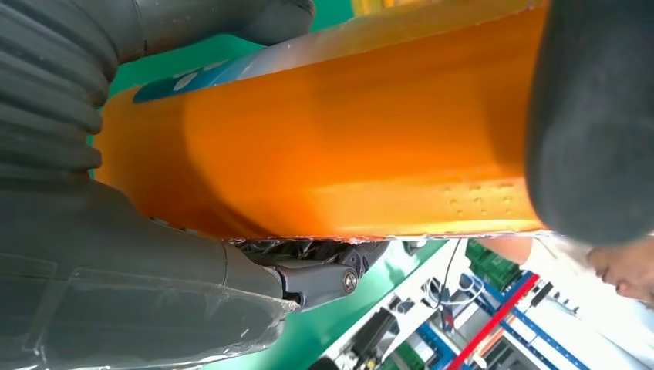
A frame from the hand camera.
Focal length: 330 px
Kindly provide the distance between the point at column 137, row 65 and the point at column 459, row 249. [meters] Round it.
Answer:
Estimated: 0.79 m.
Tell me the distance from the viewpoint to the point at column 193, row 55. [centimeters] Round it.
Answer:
23 cm.
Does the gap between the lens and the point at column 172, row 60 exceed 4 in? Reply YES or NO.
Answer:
YES
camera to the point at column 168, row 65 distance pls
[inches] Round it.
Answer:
Roughly 9 in.
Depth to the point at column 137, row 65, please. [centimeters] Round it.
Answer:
Around 21 cm.
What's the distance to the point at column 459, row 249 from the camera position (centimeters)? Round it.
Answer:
Looks like 82 cm.
